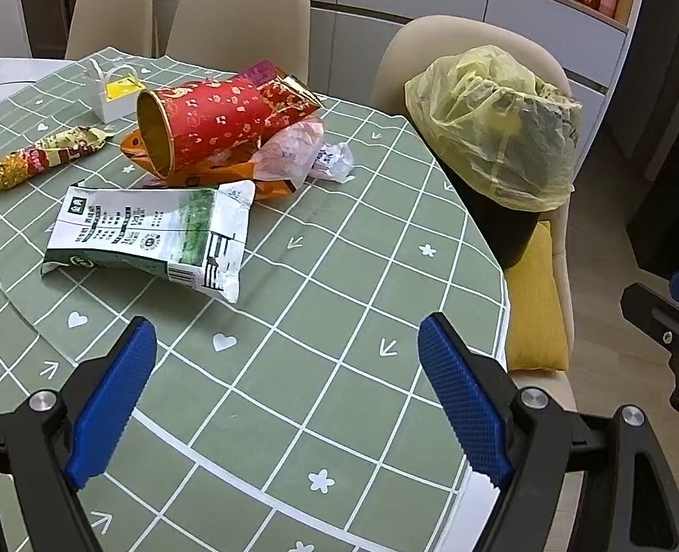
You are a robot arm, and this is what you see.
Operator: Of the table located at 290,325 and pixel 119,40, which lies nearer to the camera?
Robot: The table located at 290,325
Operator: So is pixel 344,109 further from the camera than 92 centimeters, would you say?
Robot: No
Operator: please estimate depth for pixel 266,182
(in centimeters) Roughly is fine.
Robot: Approx. 30 centimeters
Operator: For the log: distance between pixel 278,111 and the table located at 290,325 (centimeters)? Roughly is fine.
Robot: Approx. 18 centimeters
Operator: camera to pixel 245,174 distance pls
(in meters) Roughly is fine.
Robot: Approx. 0.27 meters
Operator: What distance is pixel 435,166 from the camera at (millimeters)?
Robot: Approx. 401 millimeters
